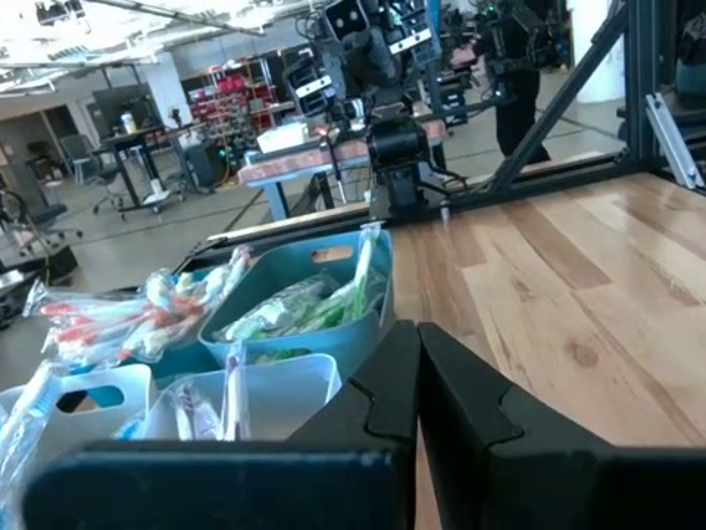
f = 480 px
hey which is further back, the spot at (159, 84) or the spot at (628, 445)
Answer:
the spot at (159, 84)
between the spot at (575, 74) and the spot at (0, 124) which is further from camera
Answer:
the spot at (0, 124)
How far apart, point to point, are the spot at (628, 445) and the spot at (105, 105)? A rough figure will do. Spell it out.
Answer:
five hundred ten centimetres
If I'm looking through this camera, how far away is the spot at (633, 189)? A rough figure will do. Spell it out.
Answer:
sixty-six centimetres
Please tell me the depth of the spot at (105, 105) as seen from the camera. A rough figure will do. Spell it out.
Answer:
four hundred forty-seven centimetres
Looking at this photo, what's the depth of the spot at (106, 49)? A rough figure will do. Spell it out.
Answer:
four hundred thirty-two centimetres
